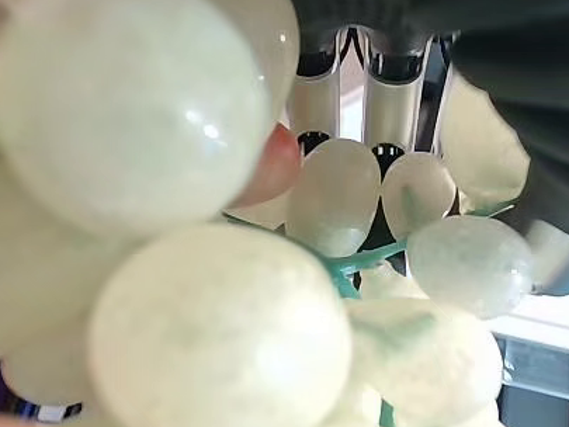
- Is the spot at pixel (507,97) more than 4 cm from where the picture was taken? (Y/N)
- Y
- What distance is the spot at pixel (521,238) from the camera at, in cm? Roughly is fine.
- 7 cm
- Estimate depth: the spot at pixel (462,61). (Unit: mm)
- 64 mm
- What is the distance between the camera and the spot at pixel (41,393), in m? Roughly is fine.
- 0.06 m
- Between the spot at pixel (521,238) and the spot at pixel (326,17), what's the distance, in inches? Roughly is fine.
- 2 in
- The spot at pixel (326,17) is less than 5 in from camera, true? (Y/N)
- Y
